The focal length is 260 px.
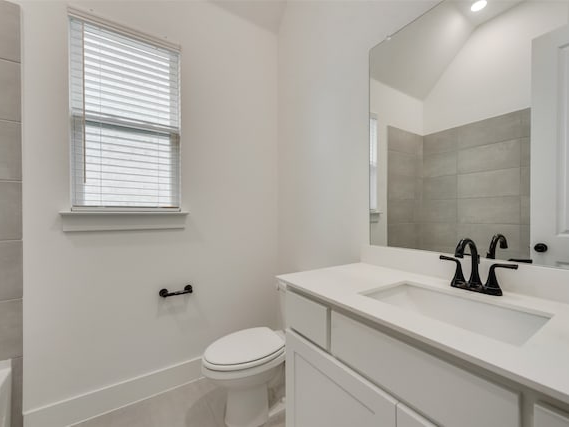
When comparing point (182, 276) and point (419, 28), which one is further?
point (182, 276)

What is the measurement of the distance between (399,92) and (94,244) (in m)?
1.82

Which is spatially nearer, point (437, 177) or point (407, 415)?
point (407, 415)

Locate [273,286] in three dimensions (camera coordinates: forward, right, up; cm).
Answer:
(212, -8, -59)

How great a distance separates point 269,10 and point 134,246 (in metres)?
1.95

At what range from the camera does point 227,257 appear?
1.93 metres

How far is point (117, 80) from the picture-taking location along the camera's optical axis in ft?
5.08

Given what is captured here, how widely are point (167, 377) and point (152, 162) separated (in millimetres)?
1371

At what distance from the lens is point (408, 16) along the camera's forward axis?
1208 millimetres

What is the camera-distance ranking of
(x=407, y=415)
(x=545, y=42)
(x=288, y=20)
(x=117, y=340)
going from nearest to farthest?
1. (x=407, y=415)
2. (x=545, y=42)
3. (x=117, y=340)
4. (x=288, y=20)

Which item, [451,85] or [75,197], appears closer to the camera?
[451,85]

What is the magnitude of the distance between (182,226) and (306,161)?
3.09 ft

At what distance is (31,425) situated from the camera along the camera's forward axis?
1.36m

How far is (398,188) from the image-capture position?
1286 mm

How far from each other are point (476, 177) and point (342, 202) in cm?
68

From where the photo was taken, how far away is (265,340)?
4.82 feet

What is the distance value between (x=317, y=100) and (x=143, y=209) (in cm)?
129

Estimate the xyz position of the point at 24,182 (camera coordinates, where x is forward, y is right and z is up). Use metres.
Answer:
(1.35, -1.29, 0.15)

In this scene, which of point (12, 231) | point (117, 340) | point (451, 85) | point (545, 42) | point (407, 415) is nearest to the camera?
point (407, 415)

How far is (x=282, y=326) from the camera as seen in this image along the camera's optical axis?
2.02 metres

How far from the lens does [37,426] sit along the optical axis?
1.37 metres

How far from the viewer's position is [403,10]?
1221 millimetres

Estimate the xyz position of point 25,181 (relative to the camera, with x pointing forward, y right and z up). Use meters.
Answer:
(1.36, -1.29, 0.16)
